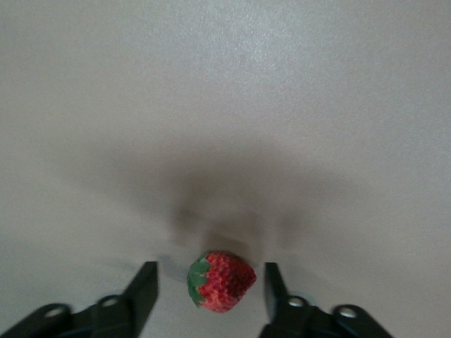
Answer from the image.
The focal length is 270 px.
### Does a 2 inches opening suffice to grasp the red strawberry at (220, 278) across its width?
Yes.

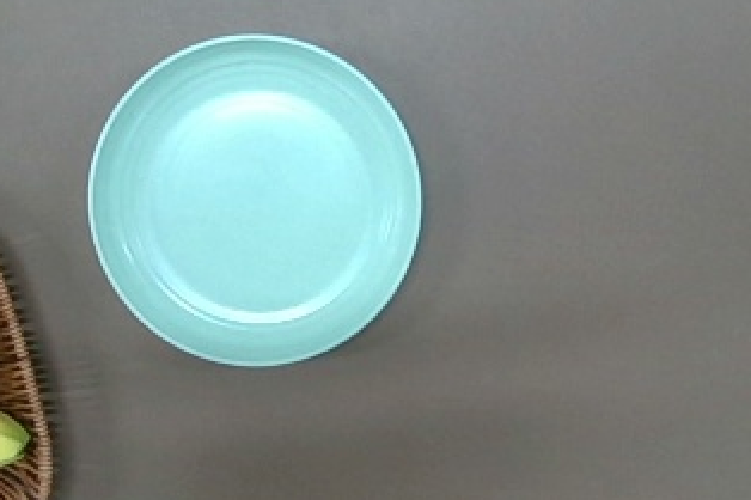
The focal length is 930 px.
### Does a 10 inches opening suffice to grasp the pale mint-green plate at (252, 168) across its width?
Yes.

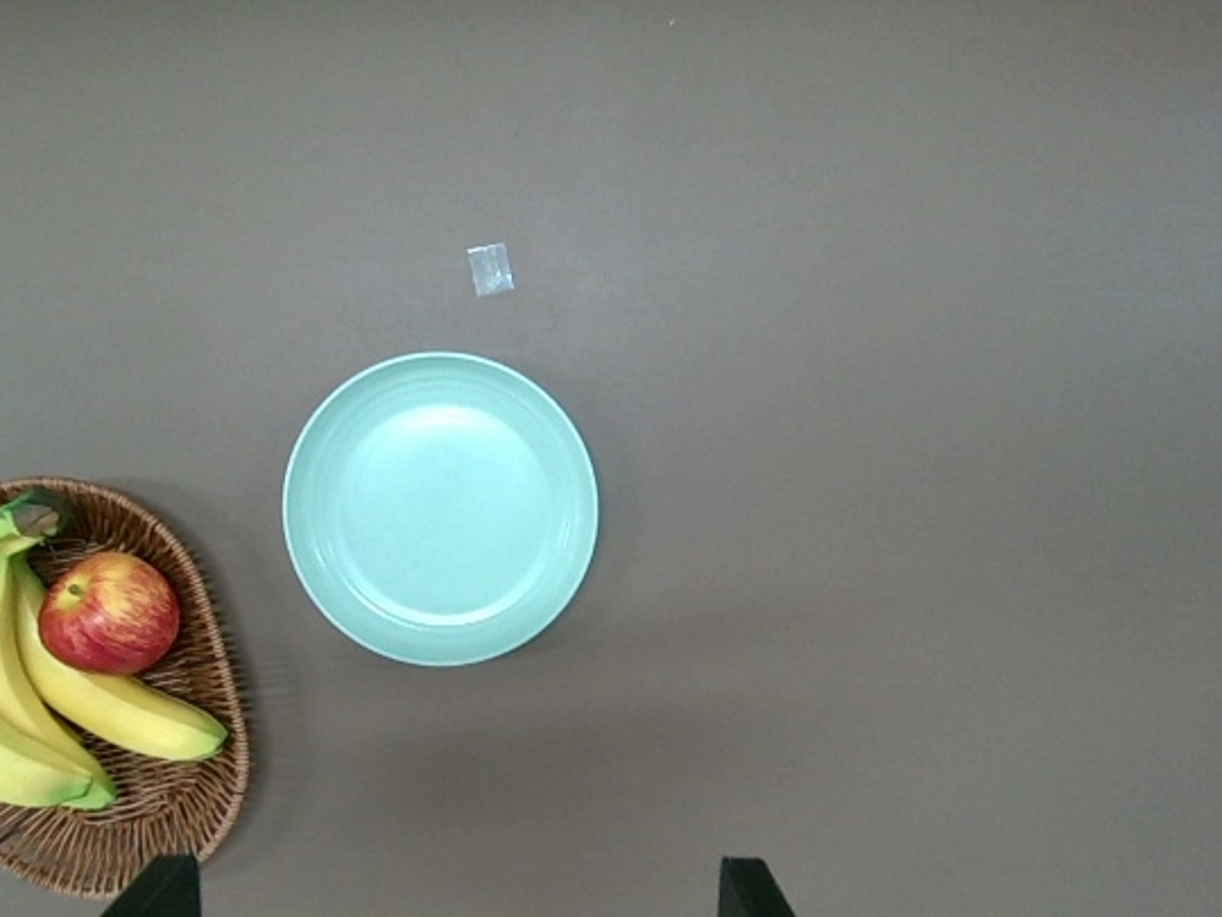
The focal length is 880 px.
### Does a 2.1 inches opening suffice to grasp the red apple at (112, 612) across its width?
No.

